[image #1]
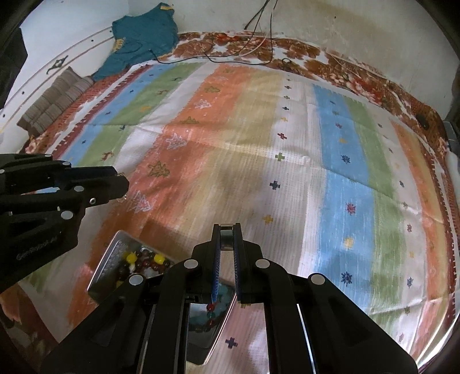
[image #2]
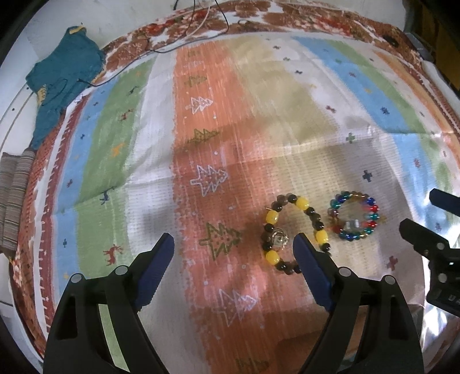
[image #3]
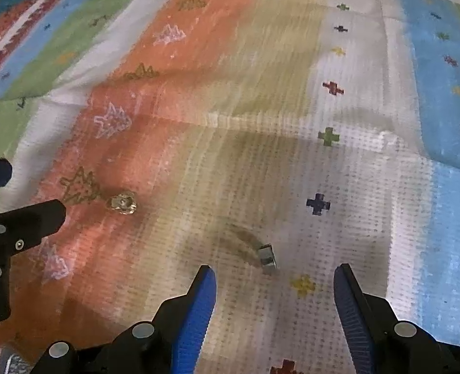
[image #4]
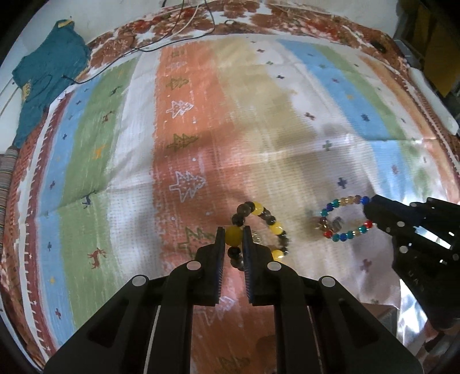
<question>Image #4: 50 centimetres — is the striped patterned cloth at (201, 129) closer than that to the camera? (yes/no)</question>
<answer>yes</answer>
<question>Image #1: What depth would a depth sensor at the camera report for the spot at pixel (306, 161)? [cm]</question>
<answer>In camera coordinates, the spot at pixel (306, 161) has a depth of 28.5 centimetres.</answer>
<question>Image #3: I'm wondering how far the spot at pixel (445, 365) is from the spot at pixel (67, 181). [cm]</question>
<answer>Going straight from the spot at pixel (67, 181) to the spot at pixel (445, 365) covers 27.4 centimetres.</answer>
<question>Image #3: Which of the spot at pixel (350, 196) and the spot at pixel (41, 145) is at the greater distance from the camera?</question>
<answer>Given the spot at pixel (350, 196) and the spot at pixel (41, 145), the farther one from the lens is the spot at pixel (41, 145).</answer>
